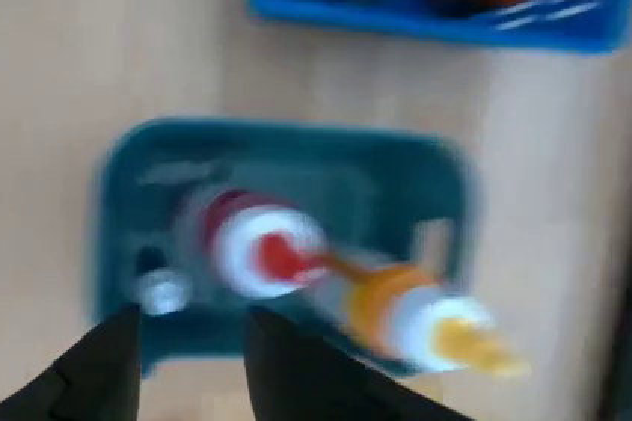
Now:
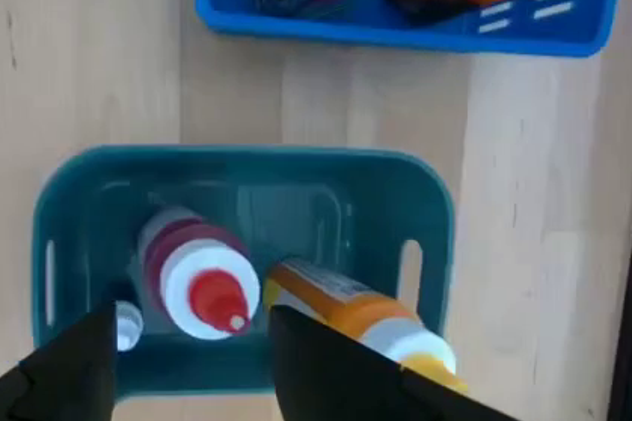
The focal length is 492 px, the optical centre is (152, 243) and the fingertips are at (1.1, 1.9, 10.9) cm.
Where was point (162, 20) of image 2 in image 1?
[206, 5]
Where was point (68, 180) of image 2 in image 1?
[128, 149]
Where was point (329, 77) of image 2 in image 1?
[358, 66]
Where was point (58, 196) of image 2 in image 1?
[118, 164]
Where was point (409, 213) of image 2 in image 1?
[432, 193]
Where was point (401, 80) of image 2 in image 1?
[422, 72]
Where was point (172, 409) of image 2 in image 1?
[200, 375]
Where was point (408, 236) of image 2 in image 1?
[431, 214]
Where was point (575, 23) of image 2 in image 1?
[593, 22]
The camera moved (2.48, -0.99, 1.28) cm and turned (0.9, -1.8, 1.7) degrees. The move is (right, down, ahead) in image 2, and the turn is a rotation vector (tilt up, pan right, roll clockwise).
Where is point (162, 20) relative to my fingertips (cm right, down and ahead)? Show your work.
Same point in image 1: (206, 5)
Lens distortion: small
Corrected for the turn = (206, 5) rotated by (-0.9, 1.8, -1.7) degrees = (214, 12)
Shift in x = 214 − 162 = 52 px
Pixels from centre = 214 − 152 = 62 px
Depth = (focal length × move right − pixels from centre × move ahead) ÷ shift = (492 × 2.48 − 62 × 1.28) ÷ 52 = (1220.16 − 79.36) ÷ 52 = 1140.8 ÷ 52 = 21.9 cm
Right of the camera = (x − centre x) × depth ÷ focal length = (162 − 152) × 21.9 ÷ 492 = 0.4 cm
Down from the camera = (y − centre y) × depth ÷ focal length = (20 − 243) × 21.9 ÷ 492 = -9.9 cm
Offset = (right, down, depth) − fingertips = (0.4, -9.9, 21.9) − (1.1, 1.9, 10.9) = (-0.7, -11.8, 11.0) cm
Between the fingers? no
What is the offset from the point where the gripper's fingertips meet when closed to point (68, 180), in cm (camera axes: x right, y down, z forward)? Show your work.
Same point in image 1: (128, 149)
Lens distortion: small
Corrected for the turn = (128, 149) rotated by (-0.9, 1.8, -1.7) degrees = (141, 158)
Shift in x = 141 − 68 = 73 px
Pixels from centre = 141 − 152 = -11 px
Depth = (focal length × move right − pixels from centre × move ahead) ÷ shift = (492 × 2.48 − (-11) × 1.28) ÷ 73 = (1220.16 − (-14.08)) ÷ 73 = 1234.24 ÷ 73 = 16.9 cm
Right of the camera = (x − centre x) × depth ÷ focal length = (68 − 152) × 16.9 ÷ 492 = -2.9 cm
Down from the camera = (y − centre y) × depth ÷ focal length = (180 − 243) × 16.9 ÷ 492 = -2.2 cm
Offset = (right, down, depth) − fingertips = (-2.9, -2.2, 16.9) − (1.1, 1.9, 10.9) = (-4.0, -4.1, 6.0) cm
Between the fingers? no
